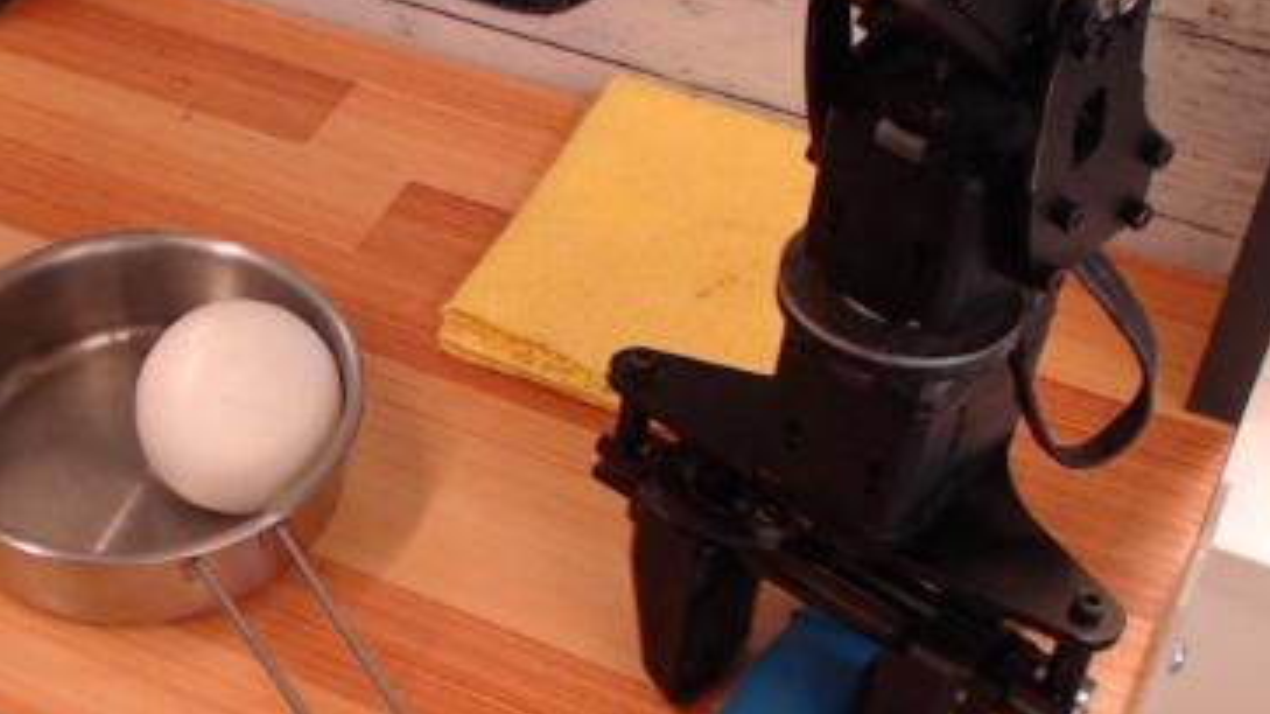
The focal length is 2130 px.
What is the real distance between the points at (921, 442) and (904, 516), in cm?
1.7
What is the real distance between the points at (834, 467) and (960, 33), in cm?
10.4
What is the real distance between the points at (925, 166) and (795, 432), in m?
0.063
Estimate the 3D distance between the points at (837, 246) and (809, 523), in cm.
5.5
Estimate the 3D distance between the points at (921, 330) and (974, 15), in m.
0.069
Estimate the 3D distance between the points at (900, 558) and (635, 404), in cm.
6.3
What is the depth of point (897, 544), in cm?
36.6
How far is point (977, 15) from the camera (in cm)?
28.0
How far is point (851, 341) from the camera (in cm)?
33.6
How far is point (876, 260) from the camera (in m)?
0.336
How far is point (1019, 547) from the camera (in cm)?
36.7
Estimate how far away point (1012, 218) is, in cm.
32.7
